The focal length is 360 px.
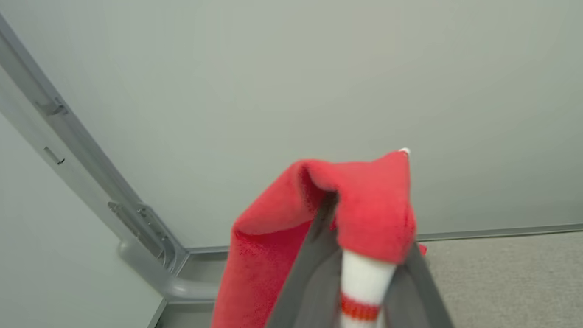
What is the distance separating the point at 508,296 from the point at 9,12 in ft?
2.595

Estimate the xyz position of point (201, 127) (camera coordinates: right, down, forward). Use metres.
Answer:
(-0.154, -0.064, 0.658)

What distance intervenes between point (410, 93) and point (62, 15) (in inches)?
21.07

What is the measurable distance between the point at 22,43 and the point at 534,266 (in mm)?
806

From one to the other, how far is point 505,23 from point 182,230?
75.0 cm

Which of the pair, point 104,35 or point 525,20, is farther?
point 104,35

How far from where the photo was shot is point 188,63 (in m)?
0.585

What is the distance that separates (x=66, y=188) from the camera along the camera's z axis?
65.2 cm

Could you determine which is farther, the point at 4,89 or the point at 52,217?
the point at 52,217

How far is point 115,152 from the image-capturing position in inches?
29.59

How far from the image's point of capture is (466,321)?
0.880 feet

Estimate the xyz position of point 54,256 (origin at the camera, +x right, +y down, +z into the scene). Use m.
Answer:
(-0.376, 0.149, 0.626)

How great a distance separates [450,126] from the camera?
547 millimetres

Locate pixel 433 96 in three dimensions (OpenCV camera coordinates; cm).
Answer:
(21.7, -10.4, 52.4)

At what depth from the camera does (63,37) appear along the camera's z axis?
60.1 centimetres

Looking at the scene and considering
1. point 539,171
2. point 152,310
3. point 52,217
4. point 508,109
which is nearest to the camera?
point 508,109

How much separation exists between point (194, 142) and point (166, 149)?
0.199 feet

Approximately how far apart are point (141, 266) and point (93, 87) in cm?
35.0

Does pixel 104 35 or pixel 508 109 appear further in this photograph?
pixel 104 35

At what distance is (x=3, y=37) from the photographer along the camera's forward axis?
1.925ft

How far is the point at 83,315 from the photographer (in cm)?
65.8

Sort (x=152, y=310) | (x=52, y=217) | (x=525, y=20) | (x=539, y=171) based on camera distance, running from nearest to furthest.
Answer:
(x=525, y=20) → (x=539, y=171) → (x=52, y=217) → (x=152, y=310)

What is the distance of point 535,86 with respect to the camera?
468 mm
